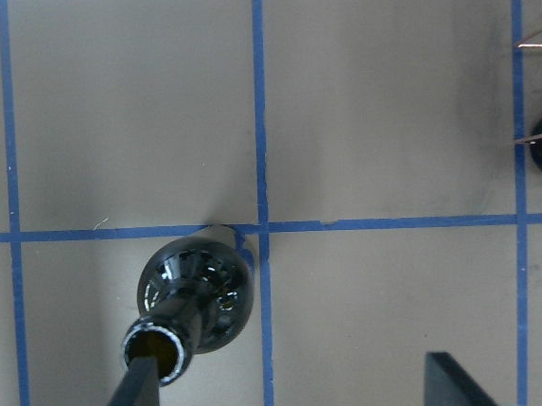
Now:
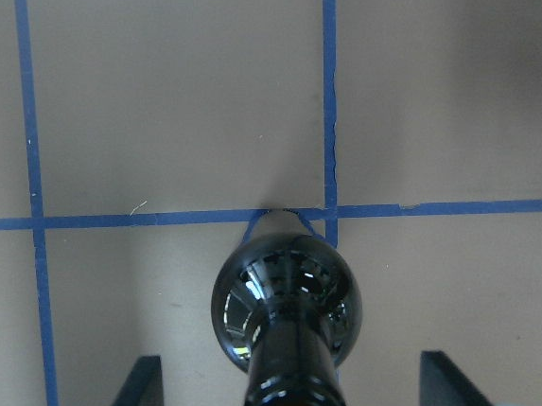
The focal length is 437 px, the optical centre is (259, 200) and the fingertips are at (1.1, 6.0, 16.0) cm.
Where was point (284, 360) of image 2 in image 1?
[166, 313]
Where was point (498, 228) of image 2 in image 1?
[404, 241]
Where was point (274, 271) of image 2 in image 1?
[185, 264]
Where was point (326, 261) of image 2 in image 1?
[228, 261]
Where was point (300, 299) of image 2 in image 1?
[198, 285]
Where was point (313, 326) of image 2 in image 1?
[200, 305]
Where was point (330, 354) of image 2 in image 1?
[204, 324]
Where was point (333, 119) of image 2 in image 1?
[263, 150]
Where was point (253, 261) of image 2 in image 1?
[170, 256]
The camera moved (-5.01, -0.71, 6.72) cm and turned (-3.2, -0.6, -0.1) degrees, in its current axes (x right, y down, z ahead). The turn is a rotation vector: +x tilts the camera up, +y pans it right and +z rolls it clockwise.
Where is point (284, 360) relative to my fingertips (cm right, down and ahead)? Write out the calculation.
Same point in image 1: (166, 313)
Lens distortion: small
Corrected for the turn = (166, 313) rotated by (3.2, 0.6, 0.1) degrees = (172, 287)
Shift in x = 172 - 284 = -112 px
Pixels from centre = 172 - 259 = -87 px
Depth = (focal length * move right - pixels from centre * move ahead) / shift = (437 * (-5.01) - (-87) * 6.72) / (-112) = (-2189.37 - (-584.64)) / (-112) = -1604.73 / (-112) = 14.3 cm
Right of the camera = (x - centre x) * depth / focal length = (284 - 259) * 14.3 / 437 = 0.8 cm
Down from the camera = (y - centre y) * depth / focal length = (360 - 200) * 14.3 / 437 = 5.2 cm
From the fingertips = (right, down, depth) - fingertips = (0.8, 5.2, 14.3) - (1.1, 6.0, 16.0) = (-0.3, -0.8, -1.7) cm
Between the fingers? yes
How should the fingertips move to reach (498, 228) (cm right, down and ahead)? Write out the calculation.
Same point in image 1: (404, 241)
Lens distortion: small
Corrected for the turn = (404, 241) rotated by (3.2, 0.6, 0.1) degrees = (409, 217)
Shift in x = 409 - 498 = -89 px
Pixels from centre = 409 - 259 = 150 px
Depth = (focal length * move right - pixels from centre * move ahead) / shift = (437 * (-5.01) - 150 * 6.72) / (-89) = (-2189.37 - 1008) / (-89) = -3197.37 / (-89) = 35.9 cm
Right of the camera = (x - centre x) * depth / focal length = (498 - 259) * 35.9 / 437 = 19.6 cm
Down from the camera = (y - centre y) * depth / focal length = (228 - 200) * 35.9 / 437 = 2.3 cm
From the fingertips = (right, down, depth) - fingertips = (19.6, 2.3, 35.9) - (1.1, 6.0, 16.0) = (18.5, -3.7, 19.9) cm
Between the fingers? no
